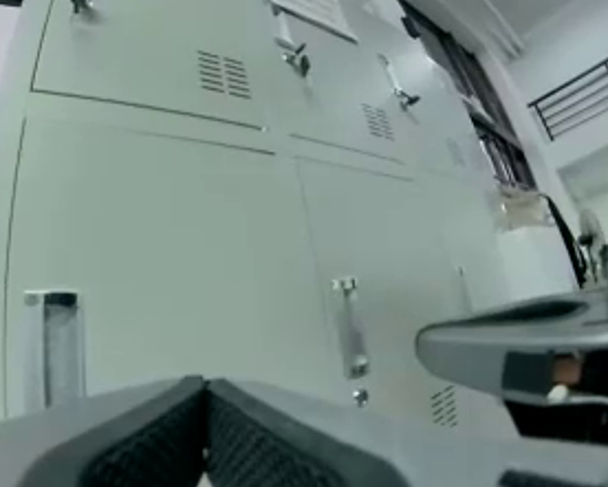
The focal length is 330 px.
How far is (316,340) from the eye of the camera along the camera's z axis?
0.335 meters

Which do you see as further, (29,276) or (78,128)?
(78,128)

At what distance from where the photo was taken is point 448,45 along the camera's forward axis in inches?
183.63

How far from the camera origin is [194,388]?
0.096 meters

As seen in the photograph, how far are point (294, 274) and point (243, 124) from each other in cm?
17.4

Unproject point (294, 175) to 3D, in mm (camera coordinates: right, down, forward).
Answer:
(-10, -78, 380)

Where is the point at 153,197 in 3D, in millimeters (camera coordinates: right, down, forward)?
(-127, -39, 261)

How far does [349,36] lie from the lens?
23.29 inches

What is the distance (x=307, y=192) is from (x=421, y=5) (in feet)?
17.342

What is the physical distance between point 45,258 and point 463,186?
75.3 cm

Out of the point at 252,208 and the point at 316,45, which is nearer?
the point at 252,208

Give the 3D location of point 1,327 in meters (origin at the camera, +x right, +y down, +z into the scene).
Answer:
(-0.195, 0.062, 0.160)

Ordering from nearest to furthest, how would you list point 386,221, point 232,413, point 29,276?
1. point 232,413
2. point 29,276
3. point 386,221

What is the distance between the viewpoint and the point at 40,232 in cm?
19.2

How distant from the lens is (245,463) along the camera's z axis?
84mm

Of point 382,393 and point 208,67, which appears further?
point 382,393

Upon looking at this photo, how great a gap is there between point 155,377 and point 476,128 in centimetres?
421.2

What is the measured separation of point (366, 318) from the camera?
39.3cm

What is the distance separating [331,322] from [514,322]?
0.719 ft

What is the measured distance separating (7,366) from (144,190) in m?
0.174

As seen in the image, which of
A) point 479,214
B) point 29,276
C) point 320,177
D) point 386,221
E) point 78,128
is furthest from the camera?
point 479,214

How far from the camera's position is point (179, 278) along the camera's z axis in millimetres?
259

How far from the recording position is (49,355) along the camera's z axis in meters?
0.179
